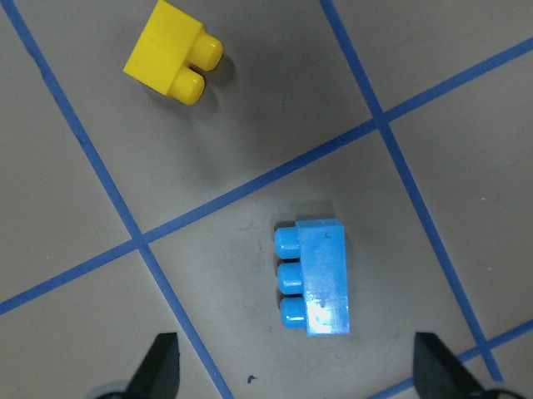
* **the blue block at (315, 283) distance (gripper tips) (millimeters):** 168
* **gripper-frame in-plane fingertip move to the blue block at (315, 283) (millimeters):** right 25, down 30
